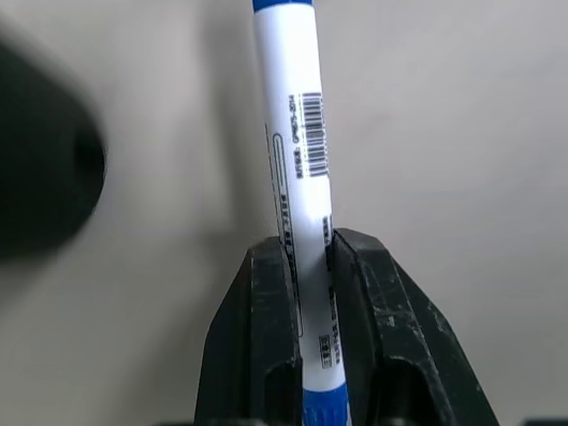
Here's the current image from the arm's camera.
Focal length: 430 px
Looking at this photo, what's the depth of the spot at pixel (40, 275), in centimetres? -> 11.9 centimetres
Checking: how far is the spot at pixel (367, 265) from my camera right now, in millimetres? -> 81 millimetres
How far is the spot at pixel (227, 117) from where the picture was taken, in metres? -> 0.116 metres
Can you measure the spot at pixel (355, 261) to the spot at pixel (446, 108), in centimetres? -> 5.8 centimetres
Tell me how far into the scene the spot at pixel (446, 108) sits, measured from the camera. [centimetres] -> 11.6 centimetres
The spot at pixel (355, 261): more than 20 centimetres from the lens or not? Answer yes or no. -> No
